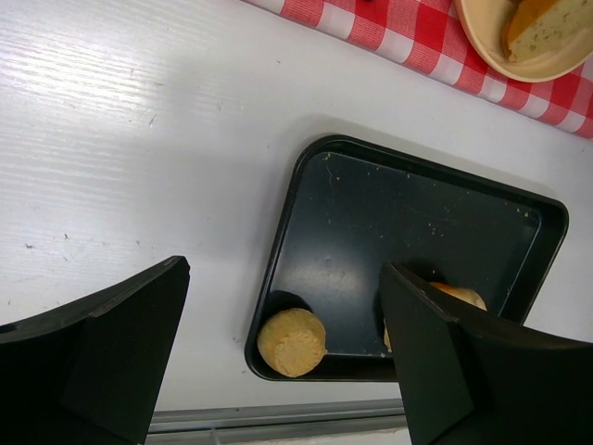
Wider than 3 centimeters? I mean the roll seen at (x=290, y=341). yep
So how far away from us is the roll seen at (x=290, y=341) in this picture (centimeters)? around 33 centimeters
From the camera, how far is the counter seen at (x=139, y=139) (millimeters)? around 269 millimeters
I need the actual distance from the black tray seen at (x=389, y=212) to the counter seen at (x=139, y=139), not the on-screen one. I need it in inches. around 9 inches
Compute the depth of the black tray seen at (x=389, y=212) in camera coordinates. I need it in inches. around 14 inches
